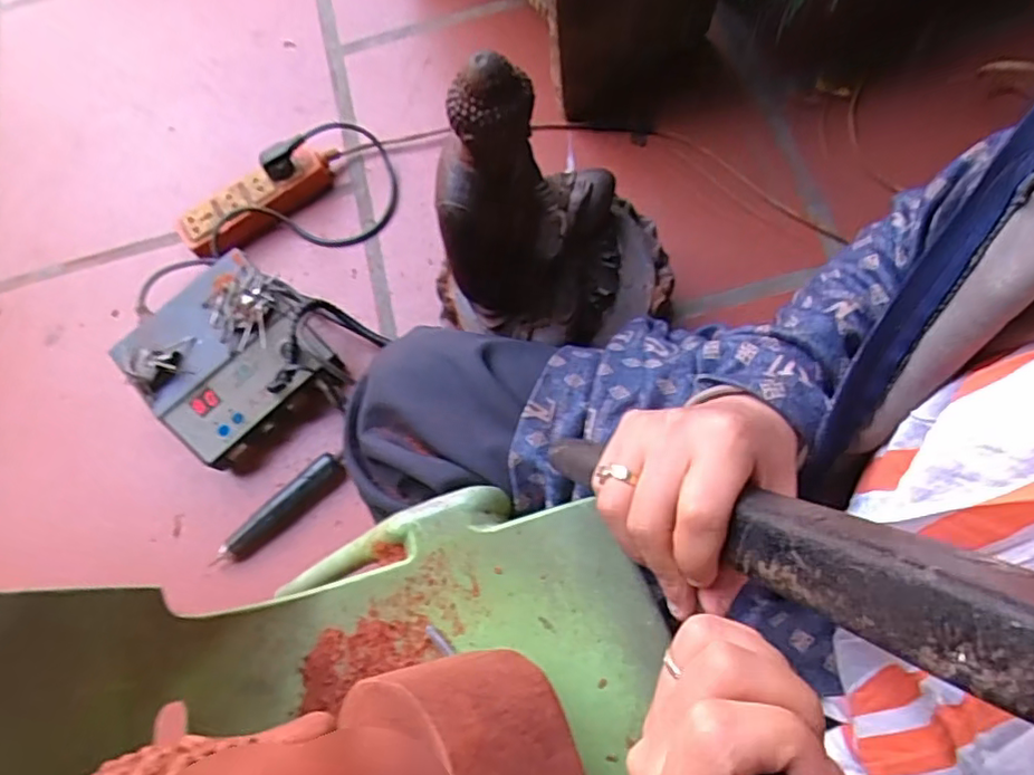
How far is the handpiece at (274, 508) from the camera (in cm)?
72.5
